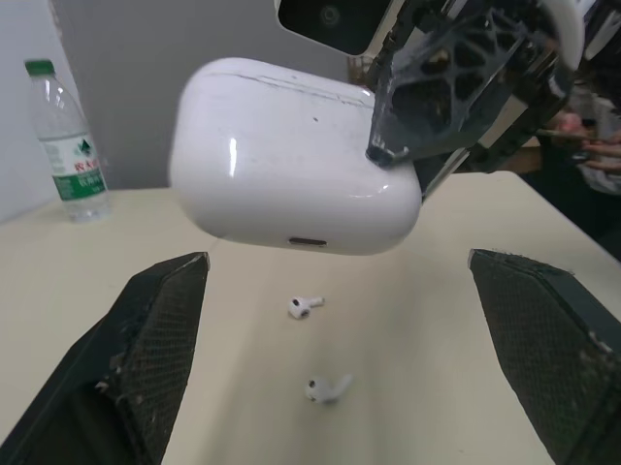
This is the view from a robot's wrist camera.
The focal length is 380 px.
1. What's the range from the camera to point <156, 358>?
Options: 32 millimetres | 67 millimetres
67 millimetres
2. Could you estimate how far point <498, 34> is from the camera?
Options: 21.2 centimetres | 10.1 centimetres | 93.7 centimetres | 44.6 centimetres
10.1 centimetres
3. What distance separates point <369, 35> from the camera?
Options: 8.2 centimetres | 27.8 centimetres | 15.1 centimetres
15.1 centimetres
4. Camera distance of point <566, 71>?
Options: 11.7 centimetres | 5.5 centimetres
11.7 centimetres
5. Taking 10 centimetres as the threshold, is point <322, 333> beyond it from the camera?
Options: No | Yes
Yes
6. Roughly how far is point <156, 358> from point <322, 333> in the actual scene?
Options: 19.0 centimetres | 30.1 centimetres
19.0 centimetres
